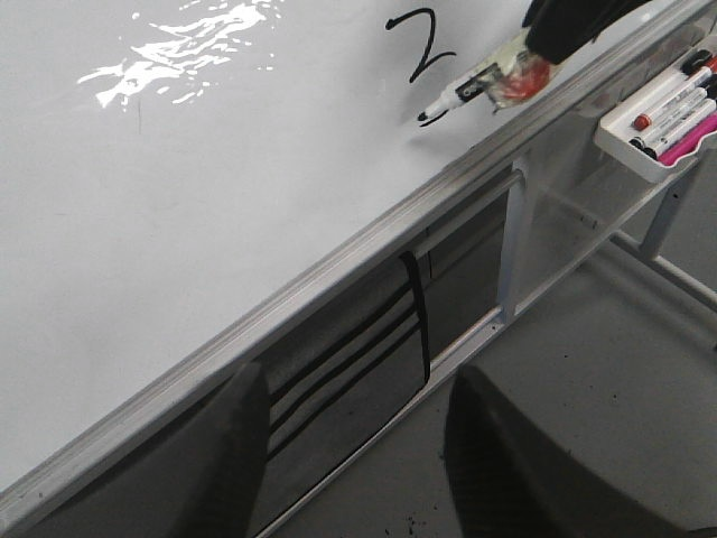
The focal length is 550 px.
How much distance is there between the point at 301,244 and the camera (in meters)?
0.34

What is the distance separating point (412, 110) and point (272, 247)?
0.12 m

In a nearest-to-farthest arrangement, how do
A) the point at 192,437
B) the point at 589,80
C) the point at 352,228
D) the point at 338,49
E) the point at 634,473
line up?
the point at 192,437
the point at 338,49
the point at 352,228
the point at 589,80
the point at 634,473

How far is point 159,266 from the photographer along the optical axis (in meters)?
0.30

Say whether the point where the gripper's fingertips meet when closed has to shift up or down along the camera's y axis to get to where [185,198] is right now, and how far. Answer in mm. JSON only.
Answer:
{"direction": "up", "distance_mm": 59}

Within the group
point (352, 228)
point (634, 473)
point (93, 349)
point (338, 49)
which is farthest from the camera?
point (634, 473)

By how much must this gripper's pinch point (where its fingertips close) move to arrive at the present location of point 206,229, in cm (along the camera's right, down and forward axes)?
(-8.4, -4.3, 19.1)

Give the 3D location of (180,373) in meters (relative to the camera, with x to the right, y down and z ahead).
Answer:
(-0.102, 0.073, 0.317)

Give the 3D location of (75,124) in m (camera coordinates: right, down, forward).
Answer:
(-0.137, -0.059, 0.269)

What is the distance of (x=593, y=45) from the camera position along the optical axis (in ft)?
1.33

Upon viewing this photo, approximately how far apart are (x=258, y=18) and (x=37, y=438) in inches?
9.79

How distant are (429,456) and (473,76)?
89.7cm

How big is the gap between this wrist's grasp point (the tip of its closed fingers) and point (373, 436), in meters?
0.60

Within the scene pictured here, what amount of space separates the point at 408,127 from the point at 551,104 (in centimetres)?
11.7

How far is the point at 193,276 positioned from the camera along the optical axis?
30.9 centimetres

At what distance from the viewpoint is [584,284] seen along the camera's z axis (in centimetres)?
123.0

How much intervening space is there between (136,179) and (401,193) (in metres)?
0.16

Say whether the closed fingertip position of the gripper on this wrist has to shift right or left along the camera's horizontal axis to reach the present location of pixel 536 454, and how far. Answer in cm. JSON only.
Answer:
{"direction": "right", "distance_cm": 2.6}

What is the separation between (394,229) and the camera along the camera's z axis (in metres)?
0.36

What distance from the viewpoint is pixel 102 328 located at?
0.960 feet

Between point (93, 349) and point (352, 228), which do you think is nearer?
point (93, 349)

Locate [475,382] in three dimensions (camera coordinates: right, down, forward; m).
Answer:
(0.021, 0.025, 0.102)

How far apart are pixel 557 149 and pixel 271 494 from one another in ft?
1.47

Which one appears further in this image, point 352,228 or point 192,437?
point 352,228

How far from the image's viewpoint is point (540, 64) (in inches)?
11.66

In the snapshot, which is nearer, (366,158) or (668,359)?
(366,158)

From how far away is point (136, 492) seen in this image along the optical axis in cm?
6.8
